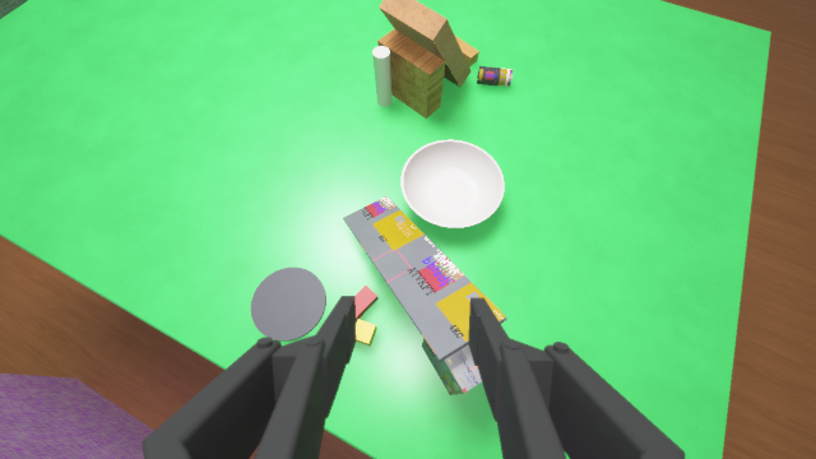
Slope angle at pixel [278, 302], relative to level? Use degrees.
0°

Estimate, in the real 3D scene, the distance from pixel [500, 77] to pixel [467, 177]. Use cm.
18.1 centimeters

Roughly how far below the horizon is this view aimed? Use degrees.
65°

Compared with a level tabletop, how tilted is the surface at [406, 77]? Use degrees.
90°

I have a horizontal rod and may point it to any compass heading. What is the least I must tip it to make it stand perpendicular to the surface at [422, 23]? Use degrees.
57°

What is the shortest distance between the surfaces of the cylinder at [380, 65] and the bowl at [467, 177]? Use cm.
11.4 centimeters

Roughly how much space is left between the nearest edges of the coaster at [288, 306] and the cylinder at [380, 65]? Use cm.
27.6 centimeters

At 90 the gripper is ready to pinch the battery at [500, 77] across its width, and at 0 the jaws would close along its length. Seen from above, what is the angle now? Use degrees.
7°

